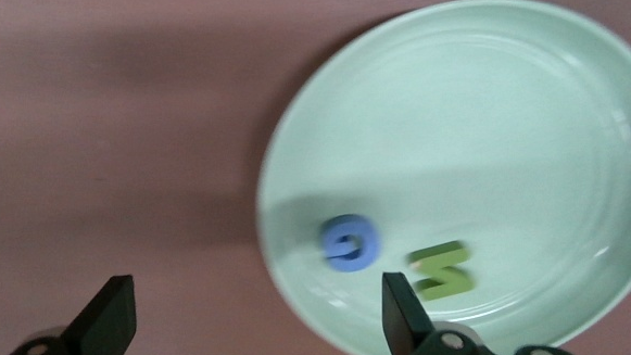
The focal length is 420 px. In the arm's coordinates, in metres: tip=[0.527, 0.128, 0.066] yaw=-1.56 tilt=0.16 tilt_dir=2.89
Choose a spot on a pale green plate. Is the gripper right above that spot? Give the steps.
Pale green plate: pixel (468, 123)
Spot straight below the gripper: (266, 226)
Error right in the picture ≈ 0.101 m
Error up in the picture ≈ 0.046 m
Picture right, in the arm's axes = (cos(yaw), sin(yaw)) = (cos(-1.56), sin(-1.56)) = (0.011, -1.000)
Picture up, in the arm's axes = (-sin(yaw), cos(yaw)) = (1.000, 0.011)
Move = error right * picture right + error up * picture up = 0.101 * (0.011, -1.000) + 0.046 * (1.000, 0.011) = (0.047, -0.100) m
New position = tip + move = (0.527, 0.128) + (0.047, -0.100) = (0.574, 0.028) m
Distance to move = sqrt(0.047^2 + (-0.100)^2) = 0.110 m
Lined up (within 0.02 m)? 0.110 >= 0.02, so no
